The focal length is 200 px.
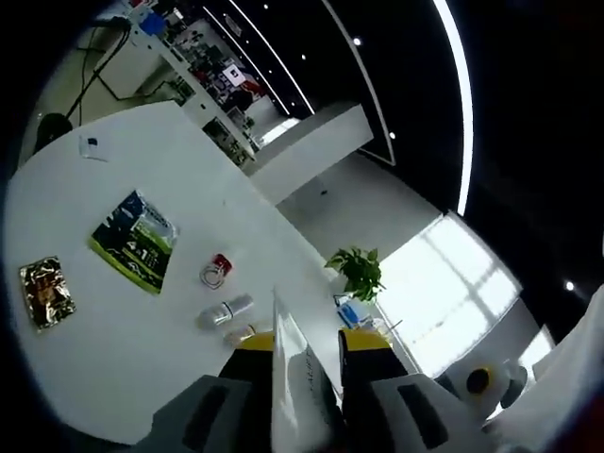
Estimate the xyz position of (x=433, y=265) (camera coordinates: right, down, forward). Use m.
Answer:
(1.630, 0.359, 2.275)

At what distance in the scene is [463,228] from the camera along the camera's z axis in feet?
7.428

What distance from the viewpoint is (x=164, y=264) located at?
220mm

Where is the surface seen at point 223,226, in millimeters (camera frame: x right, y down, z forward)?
(-220, -32, 465)

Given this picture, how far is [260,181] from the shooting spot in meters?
2.759

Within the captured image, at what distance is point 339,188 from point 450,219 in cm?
199.8

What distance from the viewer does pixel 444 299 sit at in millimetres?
2006

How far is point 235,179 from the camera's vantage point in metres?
0.836

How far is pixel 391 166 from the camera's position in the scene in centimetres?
331.3

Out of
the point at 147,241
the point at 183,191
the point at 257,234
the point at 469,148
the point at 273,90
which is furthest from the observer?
the point at 273,90

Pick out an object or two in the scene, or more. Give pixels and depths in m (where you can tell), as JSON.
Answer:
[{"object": "green packet", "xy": [135, 241]}, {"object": "table", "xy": [123, 377]}, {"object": "red-capped bottle", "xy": [217, 271], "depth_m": 0.296}, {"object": "gold packet", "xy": [45, 293]}, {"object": "potted plant", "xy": [359, 272], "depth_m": 1.167}, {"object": "tube", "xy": [294, 377]}]

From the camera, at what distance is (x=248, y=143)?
274.3cm

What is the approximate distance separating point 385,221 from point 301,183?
1417mm

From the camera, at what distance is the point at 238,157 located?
11.832 feet

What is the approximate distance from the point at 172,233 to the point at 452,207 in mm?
3259

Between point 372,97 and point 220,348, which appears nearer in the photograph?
point 220,348

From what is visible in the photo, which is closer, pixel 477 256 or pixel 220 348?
pixel 220 348

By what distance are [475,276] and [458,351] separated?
99.2 centimetres
